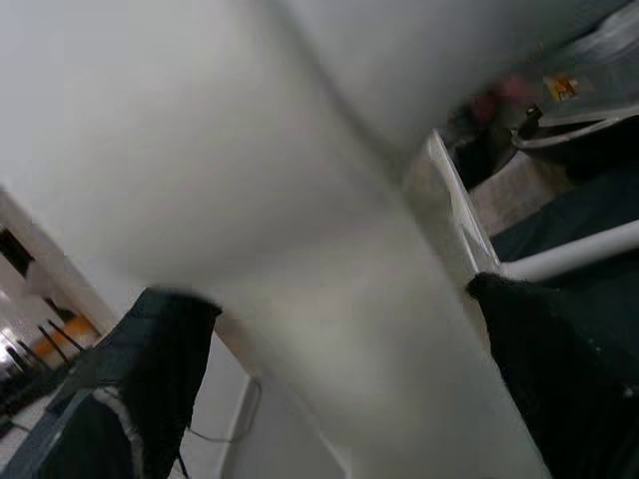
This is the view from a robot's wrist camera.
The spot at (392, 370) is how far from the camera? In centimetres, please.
Approximately 8.1 cm.
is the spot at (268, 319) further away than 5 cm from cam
yes
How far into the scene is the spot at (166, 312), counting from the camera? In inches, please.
About 2.8 in from the camera.
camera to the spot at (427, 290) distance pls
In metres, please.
Roughly 0.079 m from the viewpoint.
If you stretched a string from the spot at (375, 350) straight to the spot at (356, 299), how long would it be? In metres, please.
~0.012 m
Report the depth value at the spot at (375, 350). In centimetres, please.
Maybe 8.0 cm.
